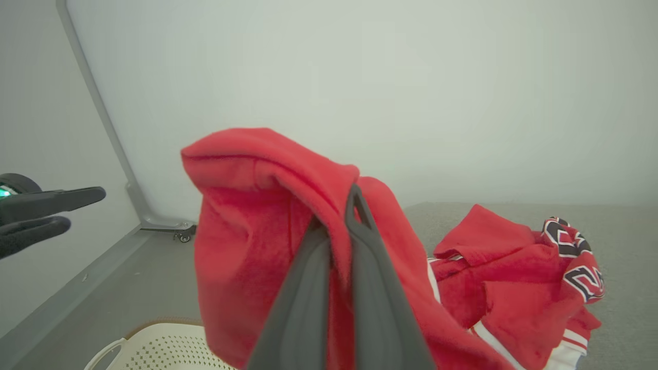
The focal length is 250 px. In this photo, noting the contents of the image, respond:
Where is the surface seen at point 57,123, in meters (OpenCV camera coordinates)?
(-0.814, -0.241, 0.730)

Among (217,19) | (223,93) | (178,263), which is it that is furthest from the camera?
(178,263)

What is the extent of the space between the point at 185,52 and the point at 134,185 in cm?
56.4

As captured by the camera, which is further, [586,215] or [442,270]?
[586,215]

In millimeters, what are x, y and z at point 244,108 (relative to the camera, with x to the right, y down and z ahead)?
(-257, -289, 776)

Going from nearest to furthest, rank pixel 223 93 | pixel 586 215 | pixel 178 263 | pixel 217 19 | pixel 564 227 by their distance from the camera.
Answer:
pixel 564 227, pixel 586 215, pixel 217 19, pixel 223 93, pixel 178 263

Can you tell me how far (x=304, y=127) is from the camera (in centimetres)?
77.0

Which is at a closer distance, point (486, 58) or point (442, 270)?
point (442, 270)

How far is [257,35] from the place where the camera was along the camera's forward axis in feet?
2.184

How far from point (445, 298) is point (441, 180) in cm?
55.5

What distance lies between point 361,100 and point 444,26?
0.814ft

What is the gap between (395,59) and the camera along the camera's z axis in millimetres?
631

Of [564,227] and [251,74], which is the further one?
[251,74]

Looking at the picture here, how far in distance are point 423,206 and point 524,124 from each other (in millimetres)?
381

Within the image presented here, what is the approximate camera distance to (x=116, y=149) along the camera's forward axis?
0.924 m

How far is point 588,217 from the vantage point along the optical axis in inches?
16.88

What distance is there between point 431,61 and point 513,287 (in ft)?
1.834

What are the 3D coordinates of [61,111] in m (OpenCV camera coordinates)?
(-0.811, -0.279, 0.740)

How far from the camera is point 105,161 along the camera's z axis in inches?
34.94

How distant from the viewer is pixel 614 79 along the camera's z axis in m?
0.540

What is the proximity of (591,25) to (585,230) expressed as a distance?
45.2cm

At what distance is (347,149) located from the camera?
30.58 inches

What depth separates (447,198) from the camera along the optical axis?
2.580 feet
